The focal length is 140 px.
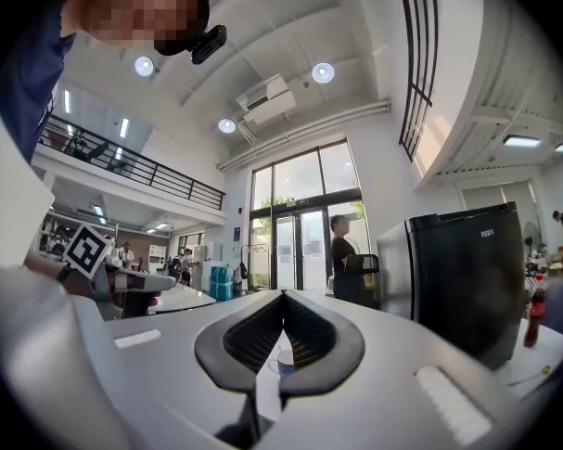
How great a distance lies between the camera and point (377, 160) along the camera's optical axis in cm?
276.6

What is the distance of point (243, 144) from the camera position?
5059 millimetres

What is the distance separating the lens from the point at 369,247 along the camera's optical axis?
266.0 centimetres

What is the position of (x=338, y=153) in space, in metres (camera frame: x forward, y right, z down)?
(3.598, 1.625, -2.058)

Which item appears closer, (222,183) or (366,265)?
(366,265)

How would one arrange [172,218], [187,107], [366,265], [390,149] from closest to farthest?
[366,265], [390,149], [187,107], [172,218]

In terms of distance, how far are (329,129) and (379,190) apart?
2.33m

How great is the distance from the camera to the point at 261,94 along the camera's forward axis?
2.61m

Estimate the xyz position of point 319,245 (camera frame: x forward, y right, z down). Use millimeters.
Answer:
(3434, 956, 516)

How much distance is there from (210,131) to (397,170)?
240.13 inches

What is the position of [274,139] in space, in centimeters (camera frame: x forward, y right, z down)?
(400.3, -24.3, -269.2)

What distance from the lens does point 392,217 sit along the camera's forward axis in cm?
243.6

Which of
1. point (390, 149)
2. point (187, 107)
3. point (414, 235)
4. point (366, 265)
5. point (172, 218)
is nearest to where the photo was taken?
point (414, 235)

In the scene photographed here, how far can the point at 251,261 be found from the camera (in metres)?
4.32

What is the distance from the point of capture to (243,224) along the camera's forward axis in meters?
4.43

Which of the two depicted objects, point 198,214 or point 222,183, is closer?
point 198,214

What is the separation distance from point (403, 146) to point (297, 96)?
11.186 ft

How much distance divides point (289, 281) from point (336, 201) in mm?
2438

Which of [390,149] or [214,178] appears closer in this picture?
[390,149]

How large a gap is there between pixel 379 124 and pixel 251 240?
16.788ft

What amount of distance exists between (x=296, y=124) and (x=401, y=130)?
3110mm

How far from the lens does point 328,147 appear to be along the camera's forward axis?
3777mm

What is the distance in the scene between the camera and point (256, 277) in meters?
4.13
